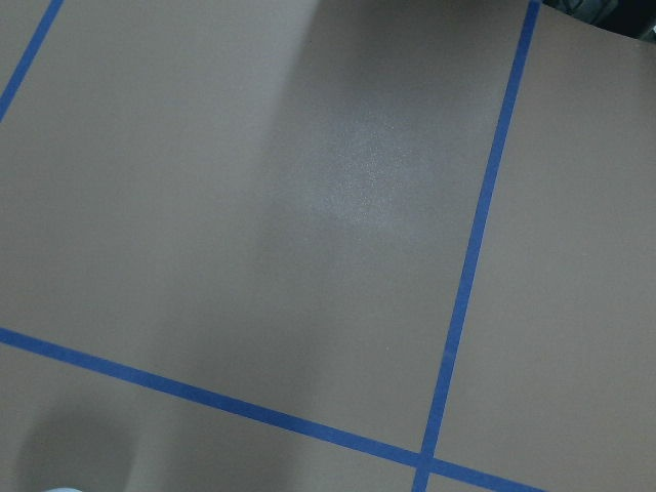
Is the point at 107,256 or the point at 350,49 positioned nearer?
the point at 107,256

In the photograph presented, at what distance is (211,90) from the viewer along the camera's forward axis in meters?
0.396

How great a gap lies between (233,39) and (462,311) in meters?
0.298

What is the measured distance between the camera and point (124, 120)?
386 mm

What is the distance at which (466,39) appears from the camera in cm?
42.1

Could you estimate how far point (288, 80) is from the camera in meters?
0.402

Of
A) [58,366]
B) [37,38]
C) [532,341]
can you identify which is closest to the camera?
[58,366]

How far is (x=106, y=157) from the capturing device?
14.89 inches

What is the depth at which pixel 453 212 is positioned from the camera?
38.6cm

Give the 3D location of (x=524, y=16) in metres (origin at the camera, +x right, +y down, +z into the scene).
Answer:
(0.179, -0.207, 0.430)

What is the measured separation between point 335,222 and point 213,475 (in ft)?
0.674

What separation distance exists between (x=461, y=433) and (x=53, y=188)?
1.197ft

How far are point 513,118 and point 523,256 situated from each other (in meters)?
0.121

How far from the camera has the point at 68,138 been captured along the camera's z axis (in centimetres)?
37.9

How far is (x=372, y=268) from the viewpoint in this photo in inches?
14.67

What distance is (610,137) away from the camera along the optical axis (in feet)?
1.341

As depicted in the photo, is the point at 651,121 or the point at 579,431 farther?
the point at 651,121

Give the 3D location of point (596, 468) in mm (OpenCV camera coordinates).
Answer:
(200, 168, 351)

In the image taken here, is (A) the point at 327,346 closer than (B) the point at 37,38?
Yes

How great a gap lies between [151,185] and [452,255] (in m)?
0.247

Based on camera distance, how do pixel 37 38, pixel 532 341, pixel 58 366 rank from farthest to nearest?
pixel 37 38, pixel 532 341, pixel 58 366

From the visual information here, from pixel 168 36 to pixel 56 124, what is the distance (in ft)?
0.387

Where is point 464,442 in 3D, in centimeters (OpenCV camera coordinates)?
(10.1, 14.6, 34.9)
